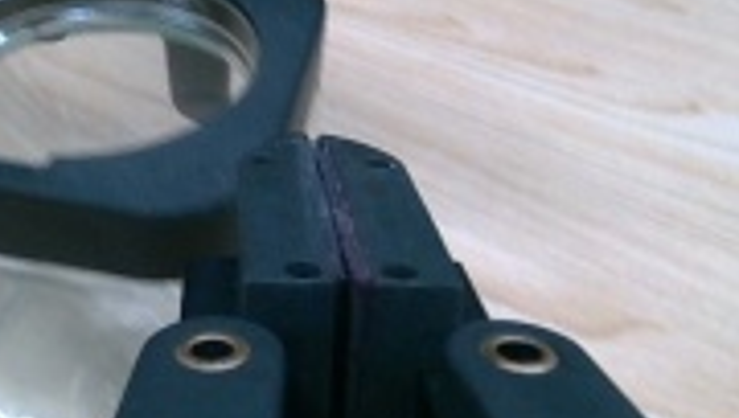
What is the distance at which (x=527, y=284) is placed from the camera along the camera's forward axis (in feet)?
0.739

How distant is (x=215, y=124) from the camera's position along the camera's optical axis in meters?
0.120

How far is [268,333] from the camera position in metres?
0.076

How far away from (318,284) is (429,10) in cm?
25.2

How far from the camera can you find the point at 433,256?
0.279 ft

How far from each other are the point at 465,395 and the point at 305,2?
0.099 metres

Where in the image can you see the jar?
[67, 120]

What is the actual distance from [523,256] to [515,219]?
0.045 ft

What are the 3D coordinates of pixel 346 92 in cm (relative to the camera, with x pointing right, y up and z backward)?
(-0.8, 3.6, -27.8)

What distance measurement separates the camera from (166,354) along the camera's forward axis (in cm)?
7.2

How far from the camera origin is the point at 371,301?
8.0 cm

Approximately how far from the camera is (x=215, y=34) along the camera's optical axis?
0.156m

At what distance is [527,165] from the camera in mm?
259

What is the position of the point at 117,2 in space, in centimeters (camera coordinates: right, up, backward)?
(-4.6, 3.8, -15.7)

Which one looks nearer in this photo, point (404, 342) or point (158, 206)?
point (404, 342)

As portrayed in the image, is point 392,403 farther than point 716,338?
No

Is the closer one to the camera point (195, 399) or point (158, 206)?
point (195, 399)

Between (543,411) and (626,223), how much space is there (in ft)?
0.605
